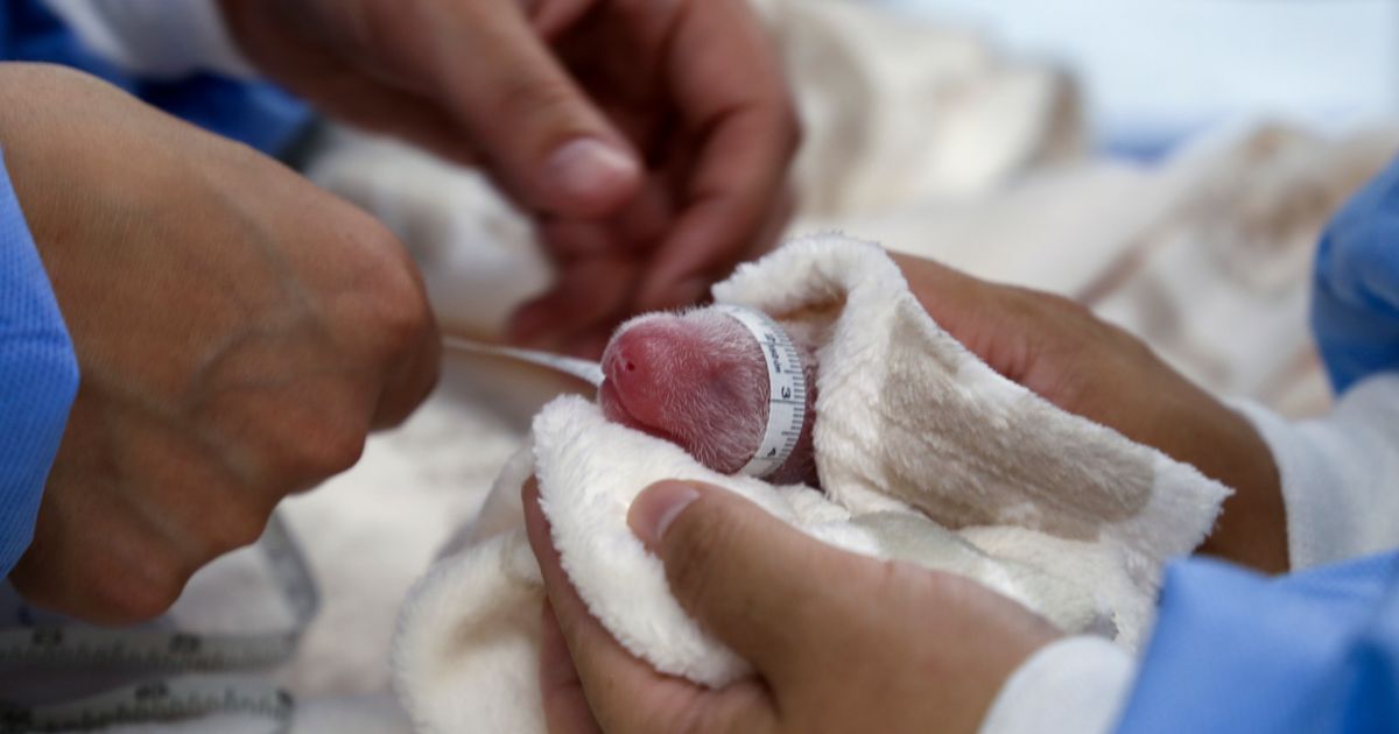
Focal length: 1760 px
the newborn panda cub seen at (704, 387) camera distance (centimeters) = 40.5
